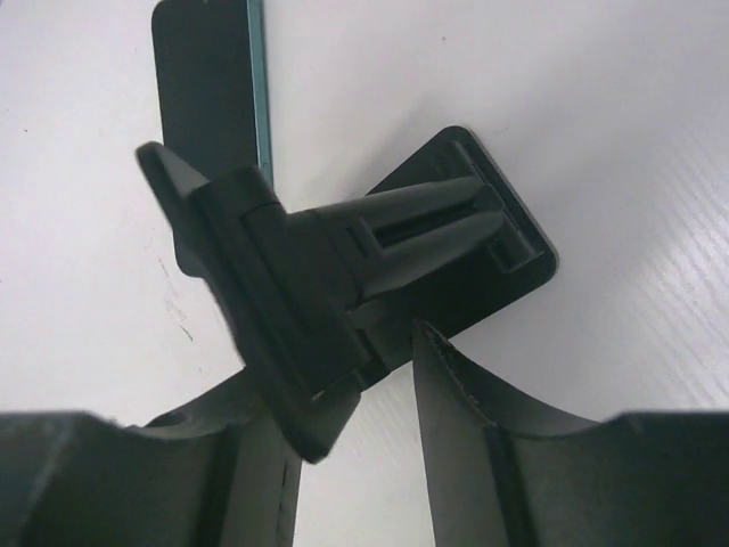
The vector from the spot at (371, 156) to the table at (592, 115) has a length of nine centimetres.
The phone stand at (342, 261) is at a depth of ten centimetres.
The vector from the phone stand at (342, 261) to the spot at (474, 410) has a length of four centimetres.
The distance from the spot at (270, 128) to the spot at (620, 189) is sixteen centimetres.
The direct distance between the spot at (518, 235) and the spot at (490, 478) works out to twelve centimetres.
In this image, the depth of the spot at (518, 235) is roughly sixteen centimetres.
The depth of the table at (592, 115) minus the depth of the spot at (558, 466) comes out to eleven centimetres.
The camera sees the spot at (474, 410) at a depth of eight centimetres.
